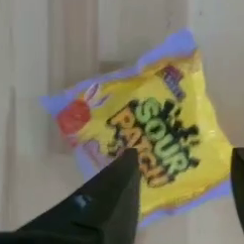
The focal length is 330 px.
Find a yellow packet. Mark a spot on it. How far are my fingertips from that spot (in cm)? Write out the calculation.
Where the fingertips would meet: pixel (194, 166), depth ≈ 10.9 cm
Yellow packet: pixel (143, 136), depth ≈ 14.2 cm
Ahead = object depth - fingertip depth = 14.2 - 10.9 = 3.3 cm
Right of the fingertips ≈ -1.9 cm
Down from the fingertips ≈ -0.7 cm
Total distance = √(ahead² + right² + down²) = √(3.3² + (-1.9)² + (-0.7)²) = 3.9 cm
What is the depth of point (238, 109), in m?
0.16
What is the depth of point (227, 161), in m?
0.14
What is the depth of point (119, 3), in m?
0.16
